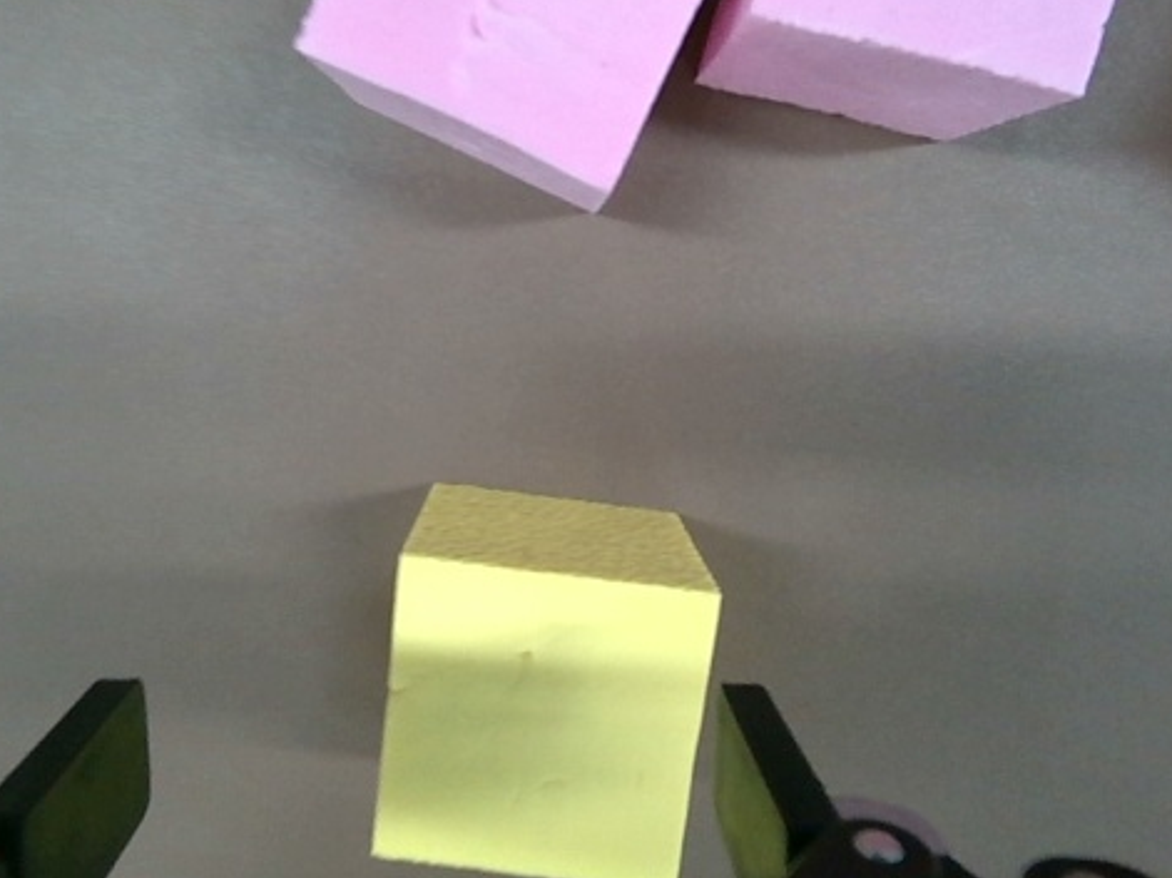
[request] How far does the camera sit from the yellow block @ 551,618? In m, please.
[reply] about 0.182 m
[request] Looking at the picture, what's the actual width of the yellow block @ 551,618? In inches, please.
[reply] about 2.3 in
